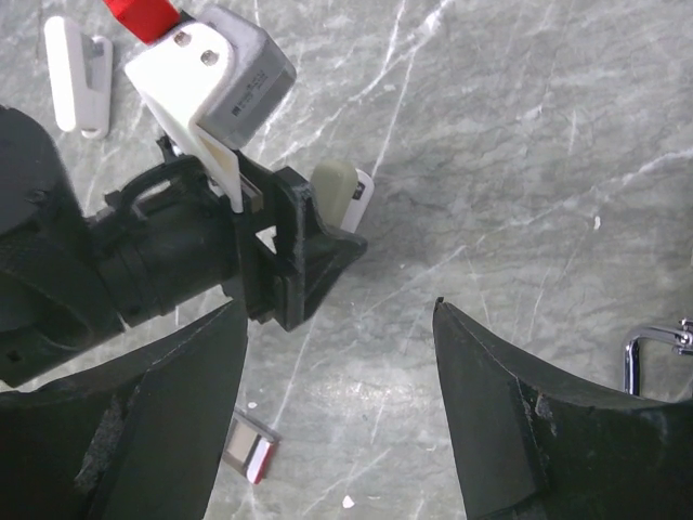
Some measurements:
Of the pair the spot at [394, 286] and the spot at [531, 425], the one farther out is the spot at [394, 286].
The range from the camera to the spot at [584, 181] is 272 millimetres.
The spot at [68, 161] and the spot at [365, 366] are 391 millimetres apart.
The distance from the camera to the spot at [551, 62] is 283 millimetres.
The spot at [493, 155] appears at a camera distance of 293 millimetres.
Looking at the spot at [365, 366] and the spot at [68, 161], what sits nearer the lens is the spot at [365, 366].
